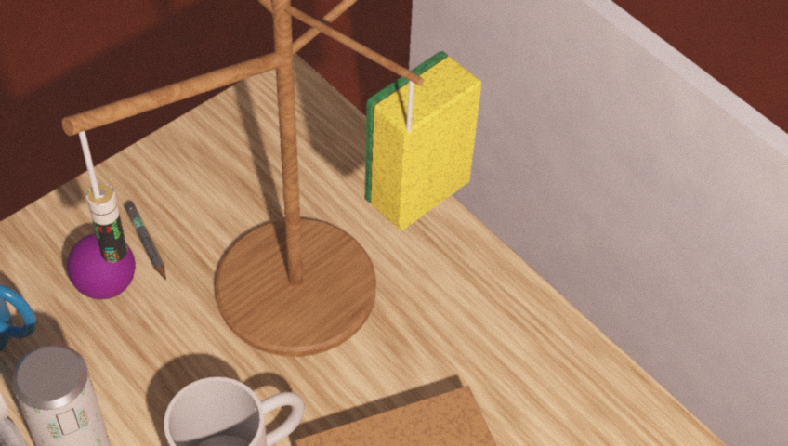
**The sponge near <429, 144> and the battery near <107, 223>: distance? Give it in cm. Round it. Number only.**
22

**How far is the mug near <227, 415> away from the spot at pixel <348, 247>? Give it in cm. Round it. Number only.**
20

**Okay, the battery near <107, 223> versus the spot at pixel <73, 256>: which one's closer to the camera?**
battery near <107, 223>

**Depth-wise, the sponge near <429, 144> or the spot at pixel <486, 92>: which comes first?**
sponge near <429, 144>

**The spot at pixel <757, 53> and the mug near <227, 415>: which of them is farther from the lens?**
spot at pixel <757, 53>

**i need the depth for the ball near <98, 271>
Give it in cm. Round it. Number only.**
112

